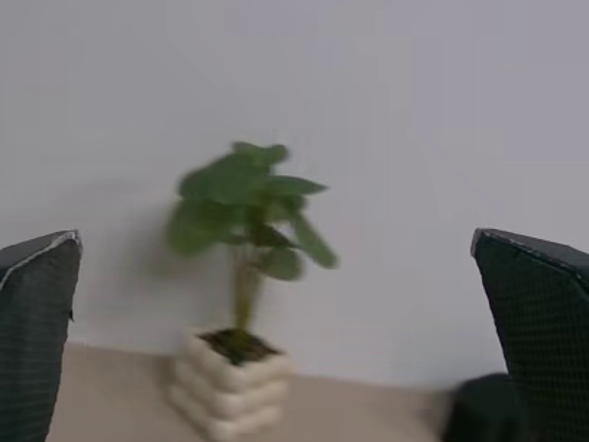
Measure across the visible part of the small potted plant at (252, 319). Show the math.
Real size ≈ 27.8 cm
Opposite edges: (249, 143), (255, 429)
Apparent size = √((255 − 249)² + (429 − 143)²) = 286 px
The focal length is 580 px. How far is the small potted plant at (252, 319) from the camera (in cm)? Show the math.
Depth = focal length × real size / apparent size = 580 × 27.8 / 286 = 56.4 cm
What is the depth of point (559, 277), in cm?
7.7
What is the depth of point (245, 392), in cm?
54.2
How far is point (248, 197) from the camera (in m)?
0.509
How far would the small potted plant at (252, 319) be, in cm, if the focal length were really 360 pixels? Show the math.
Depth = focal length × real size / apparent size = 360 × 27.8 / 286 = 35.0 cm
